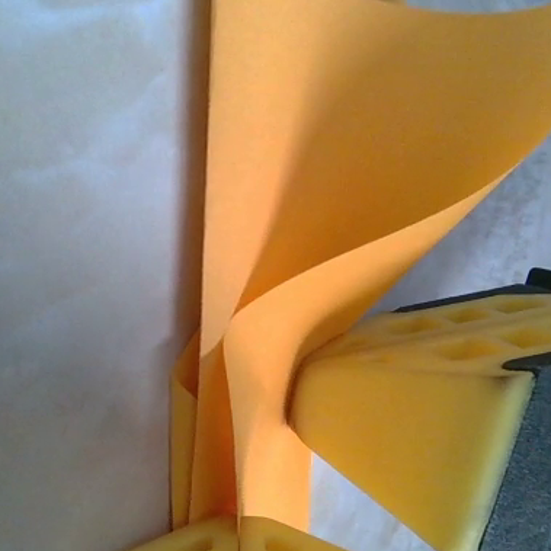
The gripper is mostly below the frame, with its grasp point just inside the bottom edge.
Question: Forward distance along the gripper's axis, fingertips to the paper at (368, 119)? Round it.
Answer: 3 centimetres

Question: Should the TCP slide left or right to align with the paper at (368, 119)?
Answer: right

